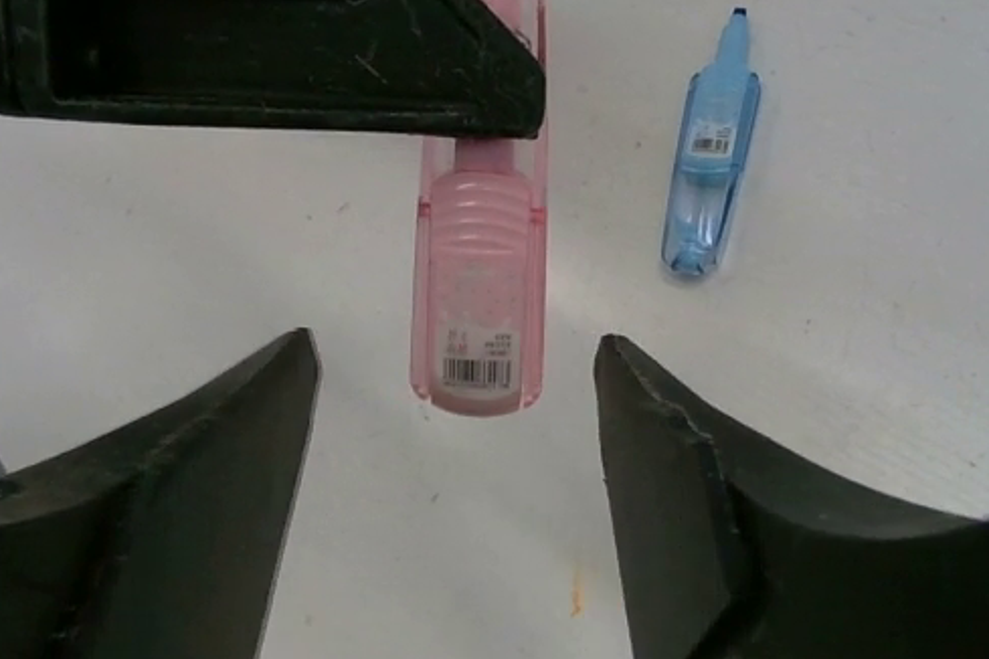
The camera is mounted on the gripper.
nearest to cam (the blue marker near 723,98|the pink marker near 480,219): the pink marker
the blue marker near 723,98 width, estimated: 0.025 m
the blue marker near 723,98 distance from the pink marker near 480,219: 0.186 m
